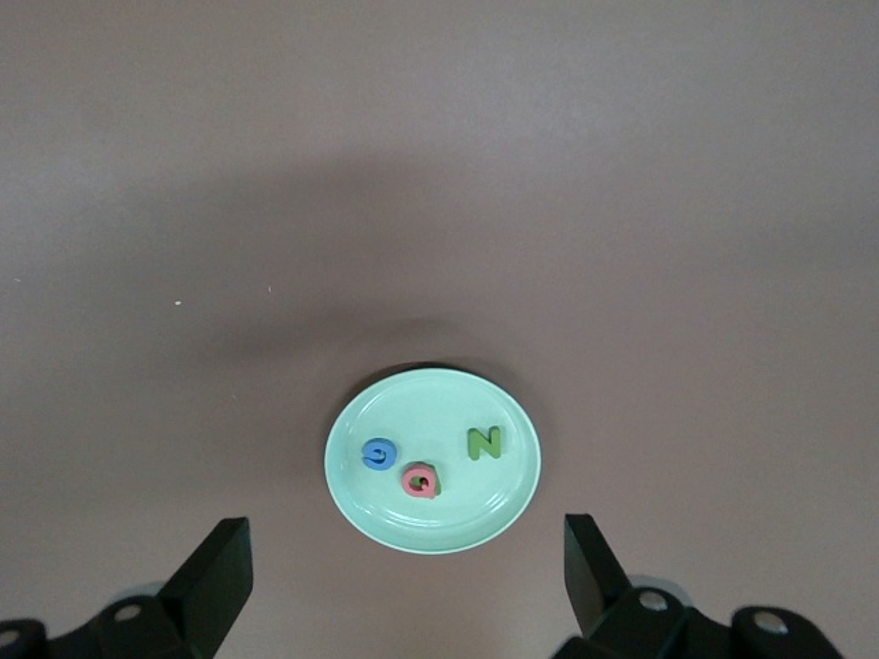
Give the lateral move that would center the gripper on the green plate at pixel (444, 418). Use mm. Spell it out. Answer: right fifteen millimetres
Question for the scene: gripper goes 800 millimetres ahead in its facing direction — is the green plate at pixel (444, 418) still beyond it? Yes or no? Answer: no
